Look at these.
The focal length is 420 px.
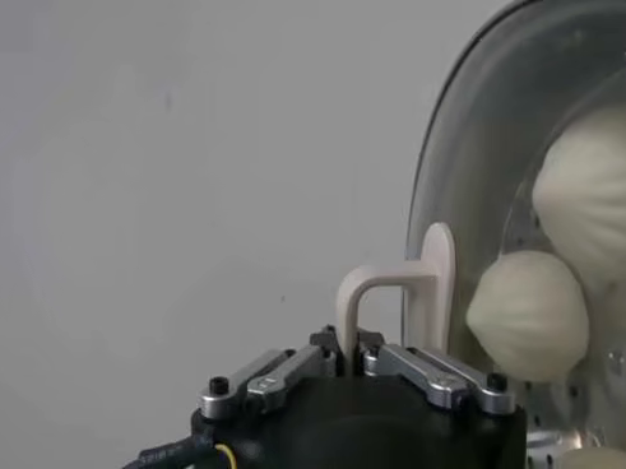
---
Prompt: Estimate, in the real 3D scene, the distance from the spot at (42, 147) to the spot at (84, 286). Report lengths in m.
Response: Estimated: 0.168 metres.

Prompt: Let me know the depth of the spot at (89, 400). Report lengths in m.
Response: About 0.530 metres.

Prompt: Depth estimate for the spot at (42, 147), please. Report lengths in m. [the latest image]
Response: 0.485 metres, roughly.

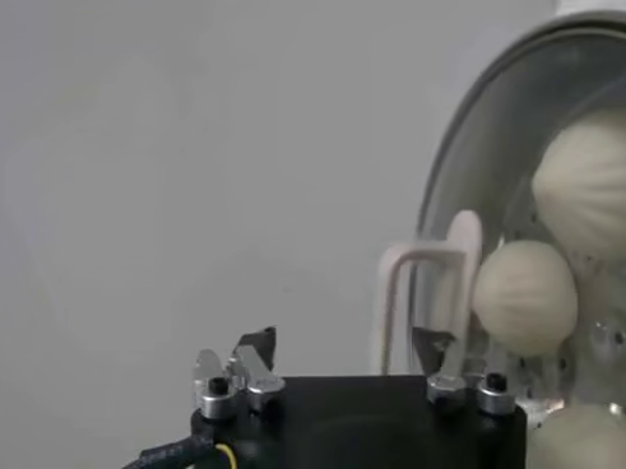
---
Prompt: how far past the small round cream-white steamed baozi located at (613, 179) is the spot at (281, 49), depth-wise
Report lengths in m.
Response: Looks like 0.307 metres.

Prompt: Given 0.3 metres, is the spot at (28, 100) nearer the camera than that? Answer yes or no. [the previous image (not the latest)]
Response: No

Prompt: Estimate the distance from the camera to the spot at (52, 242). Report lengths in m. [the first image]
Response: Roughly 0.503 metres.

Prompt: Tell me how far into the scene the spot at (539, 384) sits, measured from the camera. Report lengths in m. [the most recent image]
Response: Looks like 0.283 metres.

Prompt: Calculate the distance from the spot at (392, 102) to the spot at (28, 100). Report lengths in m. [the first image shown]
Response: Approximately 0.412 metres.

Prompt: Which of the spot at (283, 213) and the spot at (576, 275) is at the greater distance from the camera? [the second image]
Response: The spot at (283, 213) is farther.

